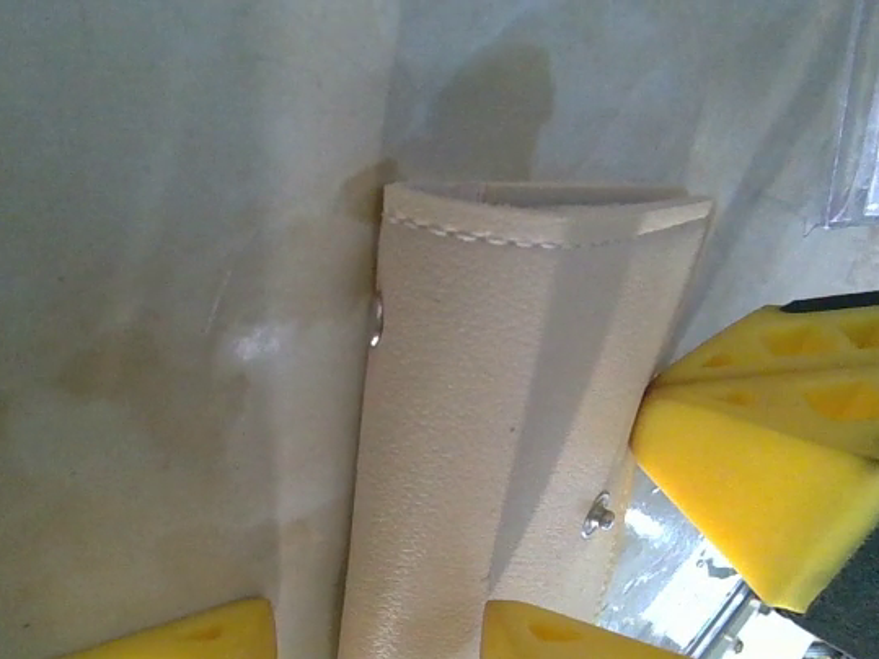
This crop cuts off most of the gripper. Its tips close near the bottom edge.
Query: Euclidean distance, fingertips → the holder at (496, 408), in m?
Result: I'd put it at 0.039 m.
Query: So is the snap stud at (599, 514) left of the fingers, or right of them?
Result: My answer: right.
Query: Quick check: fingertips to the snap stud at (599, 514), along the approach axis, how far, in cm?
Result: That'd be 2.9 cm.
